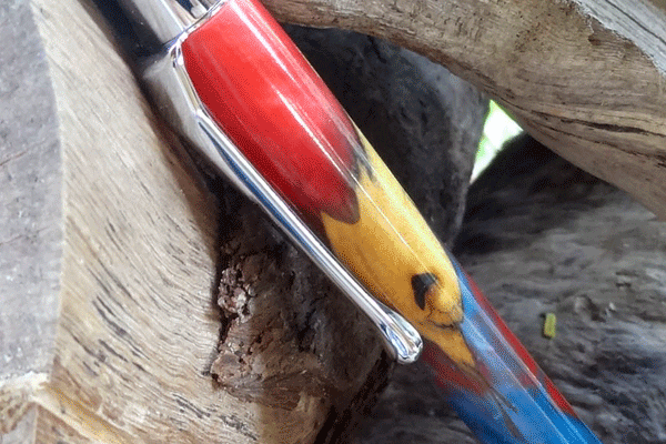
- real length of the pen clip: 50 millimetres
